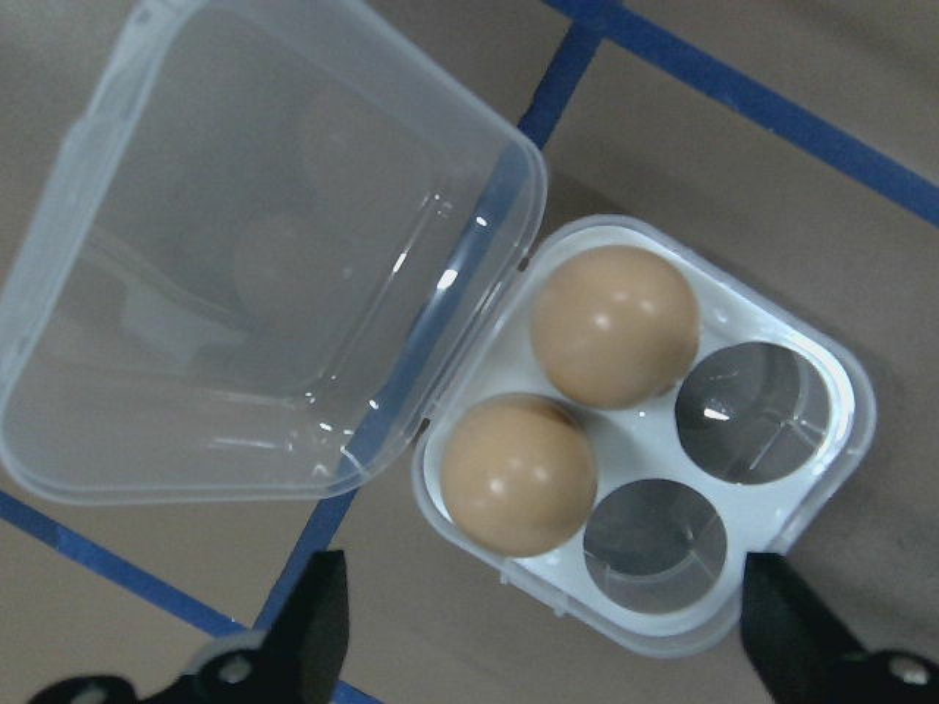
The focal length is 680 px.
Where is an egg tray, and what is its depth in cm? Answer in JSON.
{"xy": [771, 411], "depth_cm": 21.1}
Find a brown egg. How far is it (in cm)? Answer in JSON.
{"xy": [520, 473], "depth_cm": 16.6}
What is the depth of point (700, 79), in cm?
19.9
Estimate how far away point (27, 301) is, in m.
0.21
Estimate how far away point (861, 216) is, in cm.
20.2
